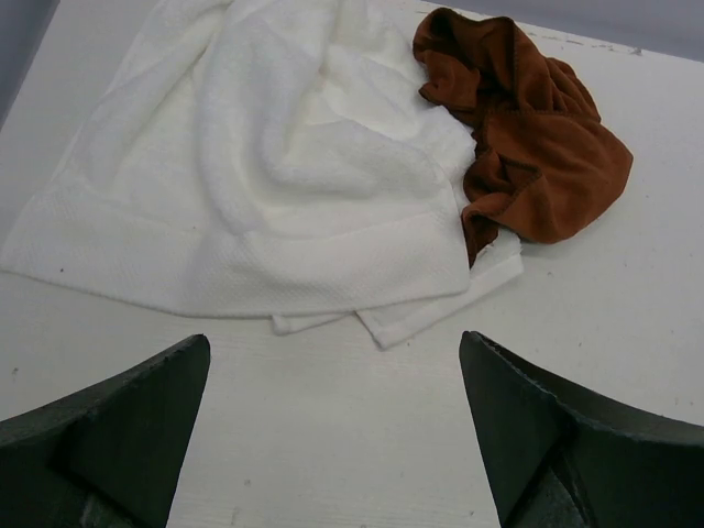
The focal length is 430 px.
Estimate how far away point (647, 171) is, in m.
0.472
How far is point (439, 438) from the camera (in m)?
0.346
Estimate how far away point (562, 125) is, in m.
0.421
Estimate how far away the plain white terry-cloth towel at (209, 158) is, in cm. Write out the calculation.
Real size ≈ 36.9 cm
Edges: (64, 158), (471, 158)
Size in pixels = 471 - 64 = 407 px
Distance = focal length * real size / size in pixels = 430 * 36.9 / 407 = 39.0 cm
